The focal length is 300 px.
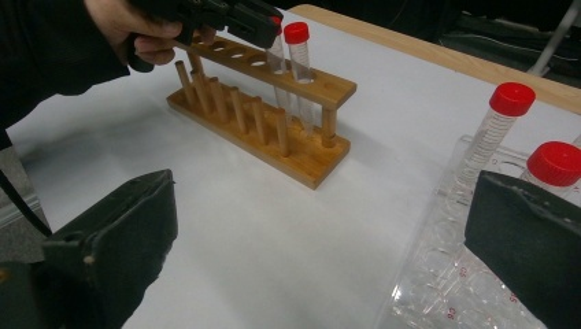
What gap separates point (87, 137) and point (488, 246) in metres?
0.426

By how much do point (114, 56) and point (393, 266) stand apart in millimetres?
308

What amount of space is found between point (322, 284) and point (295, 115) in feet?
0.627

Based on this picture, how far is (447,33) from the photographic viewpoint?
68.63 inches

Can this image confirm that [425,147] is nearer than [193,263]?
No

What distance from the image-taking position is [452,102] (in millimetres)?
374

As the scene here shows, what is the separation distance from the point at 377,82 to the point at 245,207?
25.8 centimetres

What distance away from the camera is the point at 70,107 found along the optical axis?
417 millimetres

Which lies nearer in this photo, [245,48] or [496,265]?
[496,265]

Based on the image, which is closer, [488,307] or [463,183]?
[488,307]

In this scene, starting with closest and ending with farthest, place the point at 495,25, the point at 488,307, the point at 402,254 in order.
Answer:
1. the point at 488,307
2. the point at 402,254
3. the point at 495,25

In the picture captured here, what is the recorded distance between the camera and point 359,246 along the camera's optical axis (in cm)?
25.2

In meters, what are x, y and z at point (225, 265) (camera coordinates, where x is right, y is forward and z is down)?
(-0.053, 0.246, 0.084)

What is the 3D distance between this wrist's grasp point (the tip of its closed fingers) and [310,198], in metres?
0.179

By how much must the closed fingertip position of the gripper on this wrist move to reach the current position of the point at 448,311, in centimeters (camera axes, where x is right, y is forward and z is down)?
(7.2, 3.8, 6.9)

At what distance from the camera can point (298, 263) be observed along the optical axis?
244mm

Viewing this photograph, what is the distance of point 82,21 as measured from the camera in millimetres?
249

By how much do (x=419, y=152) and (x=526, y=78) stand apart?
0.856 feet

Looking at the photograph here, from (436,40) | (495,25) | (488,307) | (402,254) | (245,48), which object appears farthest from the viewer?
(495,25)

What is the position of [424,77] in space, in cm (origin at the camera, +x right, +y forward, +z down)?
(18.8, 41.5, -12.1)

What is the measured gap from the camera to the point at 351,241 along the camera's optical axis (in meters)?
0.255

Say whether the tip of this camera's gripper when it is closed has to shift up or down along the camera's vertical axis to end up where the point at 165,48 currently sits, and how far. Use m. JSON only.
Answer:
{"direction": "up", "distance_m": 0.115}

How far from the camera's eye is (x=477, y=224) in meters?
0.084

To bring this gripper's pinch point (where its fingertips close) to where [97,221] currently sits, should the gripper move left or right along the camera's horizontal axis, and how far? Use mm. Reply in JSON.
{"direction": "left", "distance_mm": 47}

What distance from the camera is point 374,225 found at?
0.865 feet

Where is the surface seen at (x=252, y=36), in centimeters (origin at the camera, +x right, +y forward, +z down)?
(-3.1, 24.7, -10.6)

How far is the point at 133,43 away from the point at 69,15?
0.162ft
